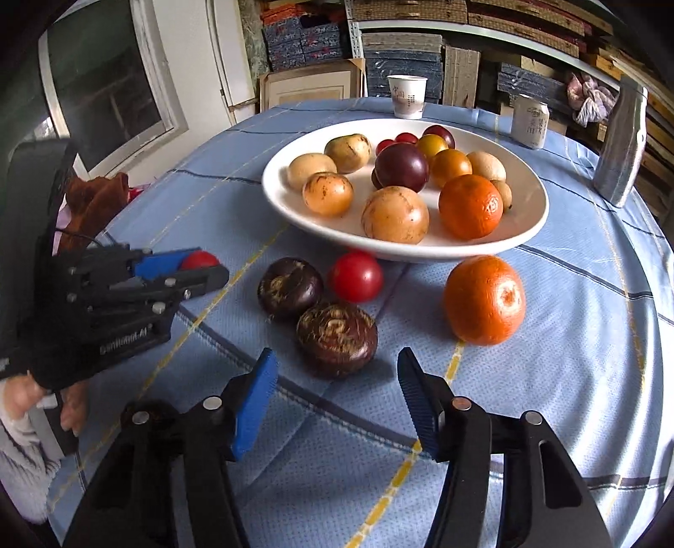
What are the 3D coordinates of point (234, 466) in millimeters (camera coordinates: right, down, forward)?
(-52, 90, 100)

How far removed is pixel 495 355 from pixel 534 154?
1.223 feet

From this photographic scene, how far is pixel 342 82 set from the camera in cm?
99.8

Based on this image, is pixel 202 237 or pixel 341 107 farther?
pixel 341 107

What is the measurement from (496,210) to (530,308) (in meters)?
0.068

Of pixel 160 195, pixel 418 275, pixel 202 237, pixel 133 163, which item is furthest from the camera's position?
pixel 133 163

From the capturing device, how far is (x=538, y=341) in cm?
12.2

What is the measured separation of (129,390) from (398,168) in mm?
246

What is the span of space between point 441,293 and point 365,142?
0.157 meters

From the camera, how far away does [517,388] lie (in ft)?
0.353

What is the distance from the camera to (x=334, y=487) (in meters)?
0.091

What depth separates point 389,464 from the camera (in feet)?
0.314

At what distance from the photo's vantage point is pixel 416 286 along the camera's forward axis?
0.158 meters

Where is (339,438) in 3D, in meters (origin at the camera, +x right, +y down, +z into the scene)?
(0.000, 0.071, 0.108)

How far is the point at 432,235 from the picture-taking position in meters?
0.171

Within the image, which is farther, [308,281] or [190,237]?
[190,237]

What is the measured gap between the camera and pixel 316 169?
0.669 feet
